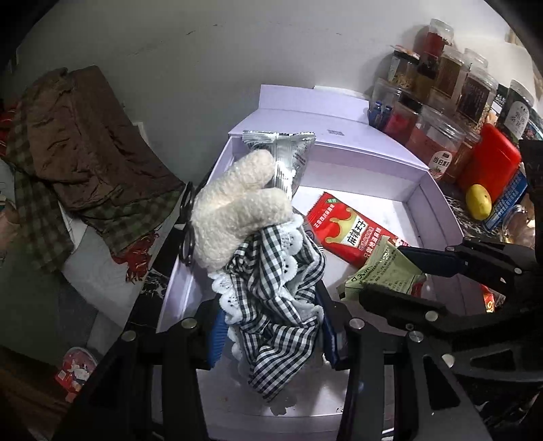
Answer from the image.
Input: Depth-wise, how much farther is pixel (103, 136) than pixel (221, 378)?
A: 38.6 inches
B: 21.3 inches
C: 11.7 inches
D: 70.2 inches
Output: C: 11.7 inches
Input: is pixel (209, 272) further away than 7 inches from cam
A: Yes
B: No
Output: B: No
Input: So how far away from us is pixel (119, 273) in this picture?
A: 16.4 inches
B: 30.1 inches
C: 55.0 inches
Output: A: 16.4 inches
